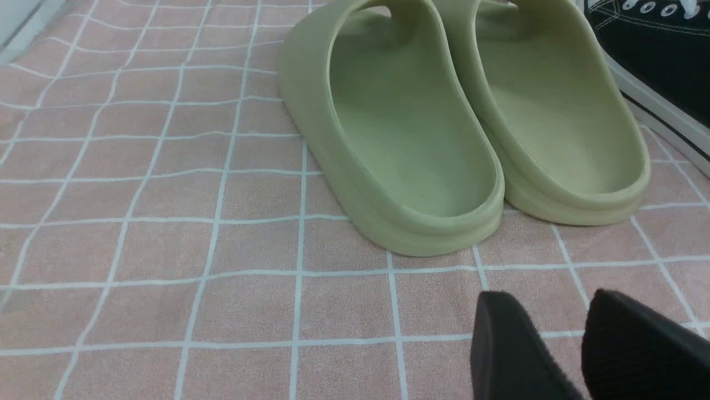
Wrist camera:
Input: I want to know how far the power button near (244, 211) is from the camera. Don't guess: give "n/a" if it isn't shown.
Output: n/a
